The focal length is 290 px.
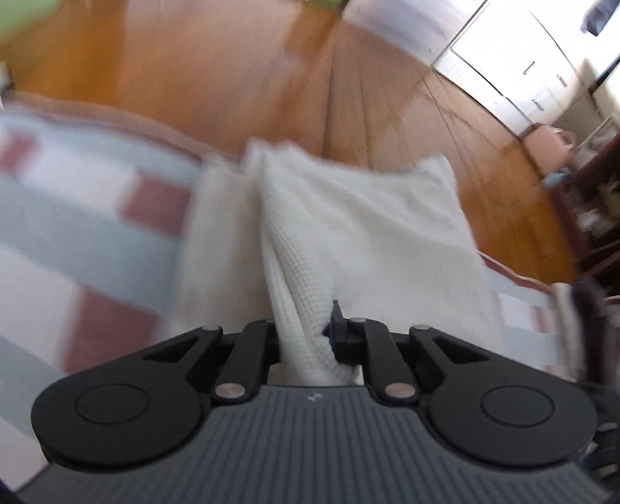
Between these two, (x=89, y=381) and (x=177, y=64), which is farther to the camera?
(x=177, y=64)

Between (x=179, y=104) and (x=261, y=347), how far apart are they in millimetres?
330

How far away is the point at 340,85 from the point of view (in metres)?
0.500

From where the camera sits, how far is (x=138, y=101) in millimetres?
269

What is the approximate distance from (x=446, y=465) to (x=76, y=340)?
8.64 inches

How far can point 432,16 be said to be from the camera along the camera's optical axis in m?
0.781

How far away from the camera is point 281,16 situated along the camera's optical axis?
0.620 meters

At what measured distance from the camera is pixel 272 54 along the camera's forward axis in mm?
459

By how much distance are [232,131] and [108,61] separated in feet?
0.849

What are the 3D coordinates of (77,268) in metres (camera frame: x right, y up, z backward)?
(-0.179, -0.012, -0.165)

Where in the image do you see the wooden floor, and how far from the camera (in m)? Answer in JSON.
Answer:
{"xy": [240, 78], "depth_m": 0.374}

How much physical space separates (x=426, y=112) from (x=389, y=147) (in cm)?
32.5

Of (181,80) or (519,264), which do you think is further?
(519,264)

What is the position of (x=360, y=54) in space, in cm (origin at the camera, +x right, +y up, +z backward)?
(13.1, 56.3, -68.0)

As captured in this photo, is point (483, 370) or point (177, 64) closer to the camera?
point (483, 370)

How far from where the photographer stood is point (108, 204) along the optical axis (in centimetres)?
19.7

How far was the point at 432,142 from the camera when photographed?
0.561 metres

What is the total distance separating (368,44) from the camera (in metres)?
0.794
